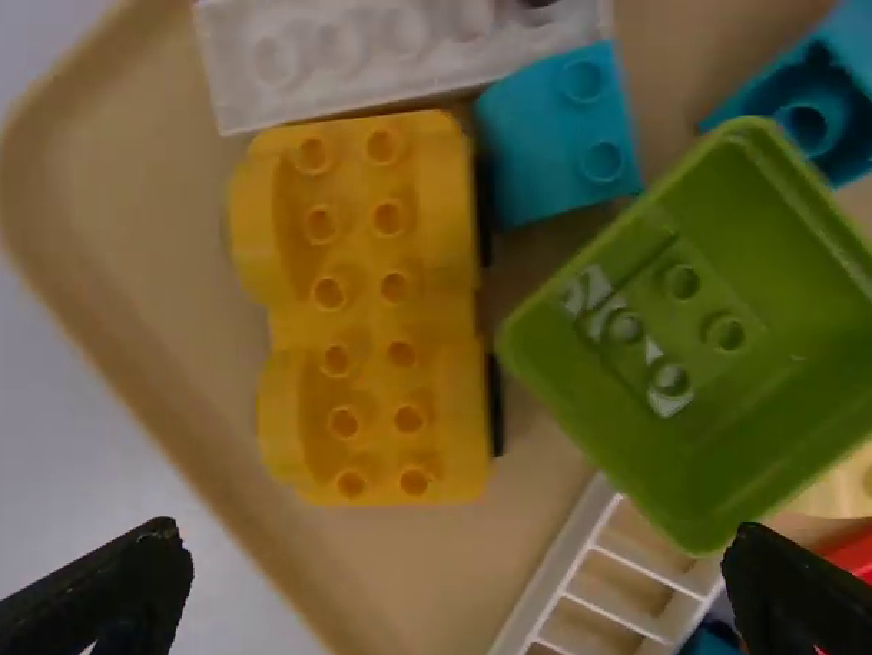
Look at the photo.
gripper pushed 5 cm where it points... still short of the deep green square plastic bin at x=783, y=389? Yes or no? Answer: No.
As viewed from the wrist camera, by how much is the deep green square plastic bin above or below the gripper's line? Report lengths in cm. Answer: 1.0 cm up in the tool frame.
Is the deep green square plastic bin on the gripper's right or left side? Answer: Right!
